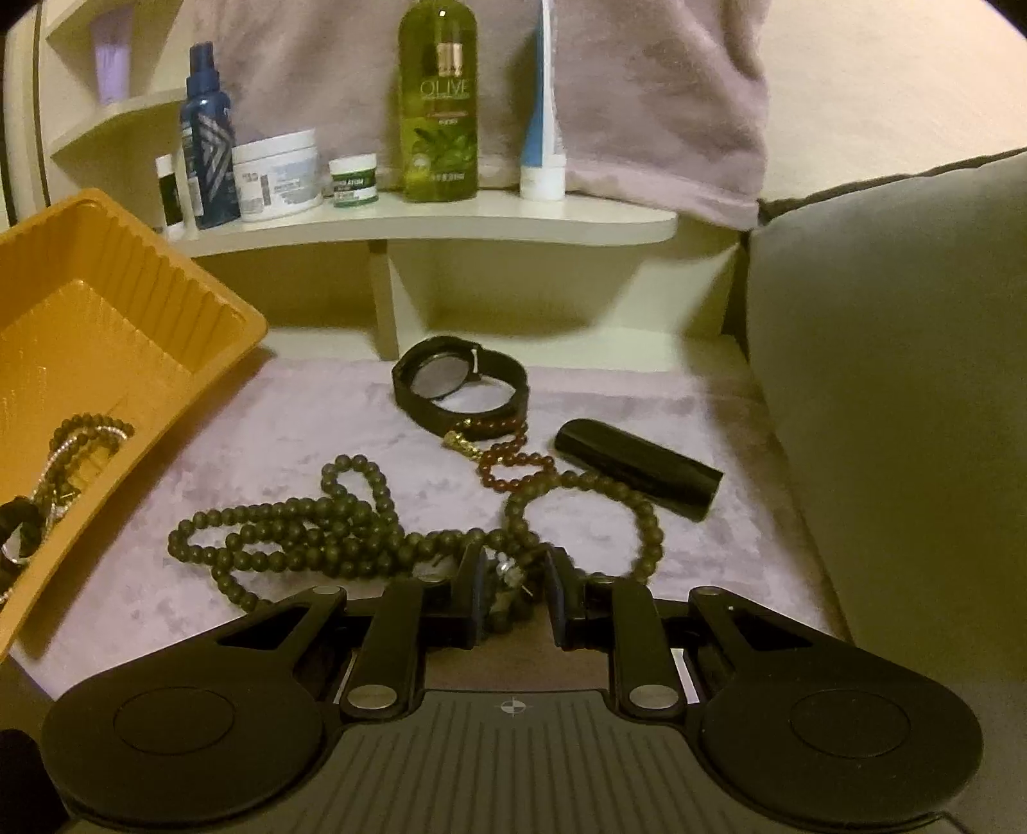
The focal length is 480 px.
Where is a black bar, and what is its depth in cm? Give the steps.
Position in the image: (638, 468)
Edge pixels: (626, 484), (647, 440)
Apparent size = √((647 − 626)² + (484 − 440)²) = 49 px
Physical size ≈ 2.2 cm
Distance = focal length × physical size ÷ apparent size = 480 × 2.2 ÷ 49 = 21.6 cm
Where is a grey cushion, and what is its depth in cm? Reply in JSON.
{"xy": [898, 384], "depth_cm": 13.2}
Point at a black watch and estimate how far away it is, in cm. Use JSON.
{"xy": [458, 382], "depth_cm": 26.4}
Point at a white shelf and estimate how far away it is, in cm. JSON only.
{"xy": [449, 221], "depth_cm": 23.9}
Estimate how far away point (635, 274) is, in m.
0.330
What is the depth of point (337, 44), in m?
0.235
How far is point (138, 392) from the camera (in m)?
0.256
